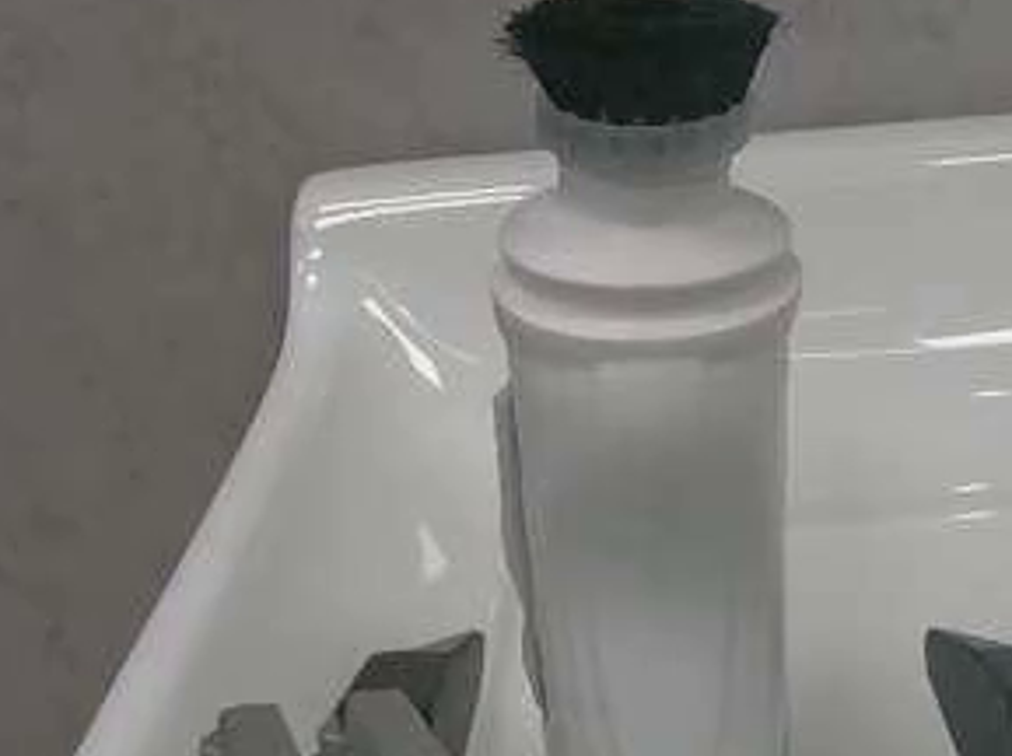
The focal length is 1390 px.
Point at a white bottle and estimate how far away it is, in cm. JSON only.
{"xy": [646, 285], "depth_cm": 16.1}
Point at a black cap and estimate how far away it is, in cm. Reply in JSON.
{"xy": [628, 50], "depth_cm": 15.9}
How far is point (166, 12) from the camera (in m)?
0.36
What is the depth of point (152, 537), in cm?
43.8
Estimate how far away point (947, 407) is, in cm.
34.0
